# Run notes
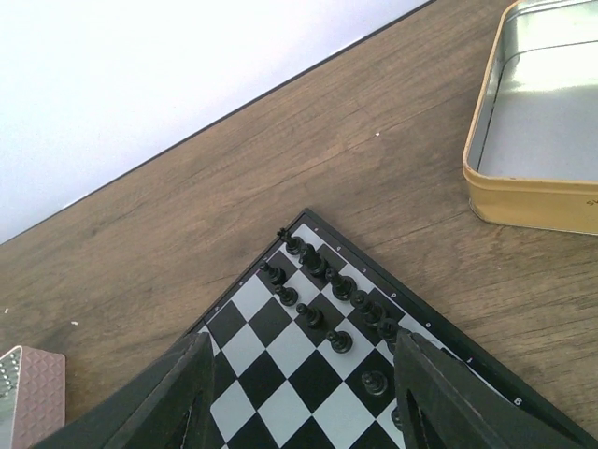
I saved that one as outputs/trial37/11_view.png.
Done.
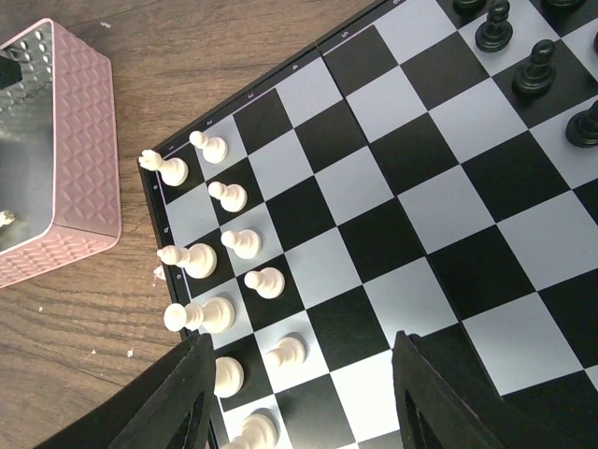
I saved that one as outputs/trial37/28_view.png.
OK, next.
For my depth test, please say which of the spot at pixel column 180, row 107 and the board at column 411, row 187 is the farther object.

spot at pixel column 180, row 107

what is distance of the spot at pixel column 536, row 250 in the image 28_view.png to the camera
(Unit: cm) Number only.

15.0

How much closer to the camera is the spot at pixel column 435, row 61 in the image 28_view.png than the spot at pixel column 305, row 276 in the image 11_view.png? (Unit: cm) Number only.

12.6

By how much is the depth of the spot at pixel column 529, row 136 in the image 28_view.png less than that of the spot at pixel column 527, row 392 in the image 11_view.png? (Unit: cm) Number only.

4.2

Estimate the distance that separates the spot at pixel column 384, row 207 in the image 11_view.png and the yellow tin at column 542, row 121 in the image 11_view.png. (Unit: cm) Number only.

14.6

